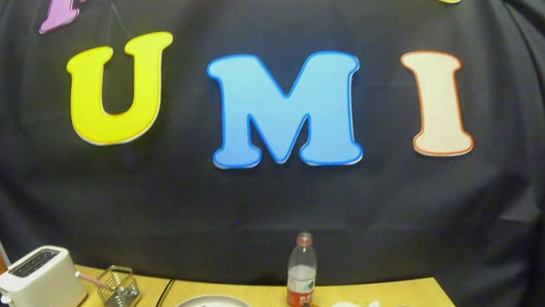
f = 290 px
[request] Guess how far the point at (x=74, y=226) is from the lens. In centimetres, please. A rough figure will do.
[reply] 61
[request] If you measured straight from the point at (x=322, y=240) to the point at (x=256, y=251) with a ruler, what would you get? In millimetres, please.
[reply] 169
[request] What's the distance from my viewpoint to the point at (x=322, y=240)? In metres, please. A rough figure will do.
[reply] 0.64
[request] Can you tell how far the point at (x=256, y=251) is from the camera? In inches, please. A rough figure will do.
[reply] 26
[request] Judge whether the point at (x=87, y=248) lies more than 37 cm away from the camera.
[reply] yes
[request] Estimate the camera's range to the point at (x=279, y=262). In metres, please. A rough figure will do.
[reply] 0.66
